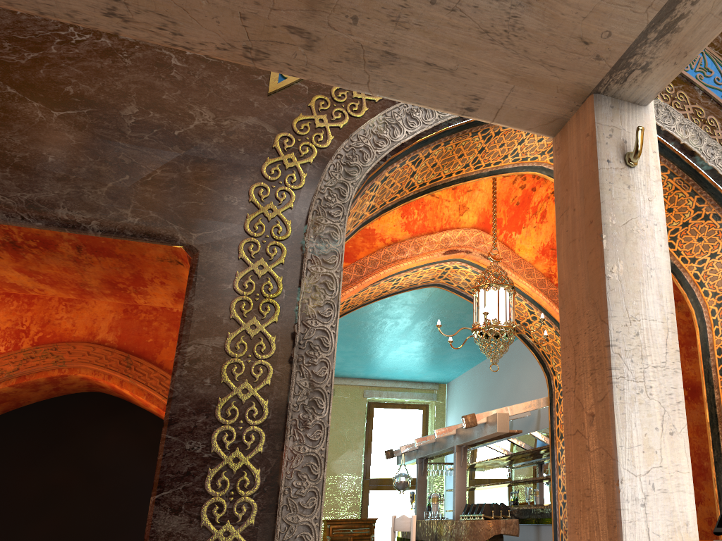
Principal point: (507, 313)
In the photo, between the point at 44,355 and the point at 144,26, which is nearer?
the point at 144,26

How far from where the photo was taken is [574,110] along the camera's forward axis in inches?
70.3

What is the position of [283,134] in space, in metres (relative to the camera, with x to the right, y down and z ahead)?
(-1.35, -1.07, 3.58)

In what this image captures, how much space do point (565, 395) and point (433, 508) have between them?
9983mm

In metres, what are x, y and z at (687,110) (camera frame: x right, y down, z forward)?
(1.51, -1.72, 5.09)

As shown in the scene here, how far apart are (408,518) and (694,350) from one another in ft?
15.1

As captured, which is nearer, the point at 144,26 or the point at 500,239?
the point at 144,26

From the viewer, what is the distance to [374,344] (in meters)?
11.4

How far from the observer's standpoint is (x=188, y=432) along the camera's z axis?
2.94 m

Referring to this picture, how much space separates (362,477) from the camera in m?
13.8

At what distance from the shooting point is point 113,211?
310 centimetres

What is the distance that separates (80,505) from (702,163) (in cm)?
664

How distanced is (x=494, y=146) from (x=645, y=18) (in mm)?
3486

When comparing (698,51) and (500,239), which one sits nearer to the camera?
(698,51)

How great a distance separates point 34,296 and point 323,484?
4445mm

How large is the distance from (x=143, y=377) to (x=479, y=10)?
5609mm

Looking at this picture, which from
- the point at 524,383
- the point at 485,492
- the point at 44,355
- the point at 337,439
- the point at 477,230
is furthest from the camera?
the point at 337,439

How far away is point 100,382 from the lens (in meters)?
5.73

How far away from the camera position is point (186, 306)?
3.11m

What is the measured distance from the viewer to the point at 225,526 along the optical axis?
2.87m

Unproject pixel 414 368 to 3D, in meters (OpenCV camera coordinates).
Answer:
(-2.03, 1.24, 13.48)

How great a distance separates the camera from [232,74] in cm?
358

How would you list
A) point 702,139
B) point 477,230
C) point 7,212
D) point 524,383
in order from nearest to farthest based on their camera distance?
point 7,212
point 702,139
point 477,230
point 524,383
